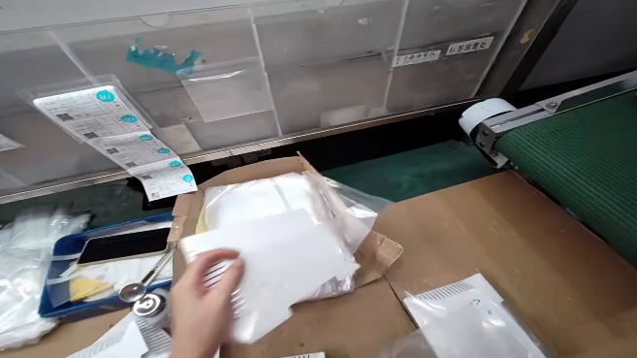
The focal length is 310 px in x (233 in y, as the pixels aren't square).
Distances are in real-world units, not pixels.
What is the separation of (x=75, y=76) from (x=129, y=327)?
0.47 metres

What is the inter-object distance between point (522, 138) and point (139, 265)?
29.62 inches

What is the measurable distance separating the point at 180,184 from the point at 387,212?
0.45 m

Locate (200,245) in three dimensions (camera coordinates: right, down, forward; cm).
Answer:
(-13.1, 9.7, 35.3)

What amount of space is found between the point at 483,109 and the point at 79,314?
0.84m

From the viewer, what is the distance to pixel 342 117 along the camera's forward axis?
1.963ft

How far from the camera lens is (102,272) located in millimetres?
600

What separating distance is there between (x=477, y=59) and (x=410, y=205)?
1.362 feet

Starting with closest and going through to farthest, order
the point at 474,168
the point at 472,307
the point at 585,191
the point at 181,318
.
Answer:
the point at 181,318
the point at 585,191
the point at 472,307
the point at 474,168

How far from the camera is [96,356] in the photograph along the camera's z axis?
461 mm

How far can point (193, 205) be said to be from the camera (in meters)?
0.62

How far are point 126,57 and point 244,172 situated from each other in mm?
359

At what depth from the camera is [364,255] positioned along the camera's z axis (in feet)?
1.87

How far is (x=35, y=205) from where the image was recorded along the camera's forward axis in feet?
2.28

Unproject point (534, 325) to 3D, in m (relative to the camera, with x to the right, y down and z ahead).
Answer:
(0.365, 0.327, 0.537)

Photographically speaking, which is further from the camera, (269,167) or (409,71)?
(269,167)

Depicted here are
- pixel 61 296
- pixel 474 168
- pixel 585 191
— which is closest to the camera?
pixel 585 191

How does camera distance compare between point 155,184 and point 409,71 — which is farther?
point 155,184

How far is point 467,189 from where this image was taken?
73.2cm

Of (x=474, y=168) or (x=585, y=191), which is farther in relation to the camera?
(x=474, y=168)

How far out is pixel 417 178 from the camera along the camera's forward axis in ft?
2.42

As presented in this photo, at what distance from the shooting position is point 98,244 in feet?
2.12

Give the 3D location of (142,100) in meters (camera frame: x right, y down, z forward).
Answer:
(-0.254, -0.151, 0.440)
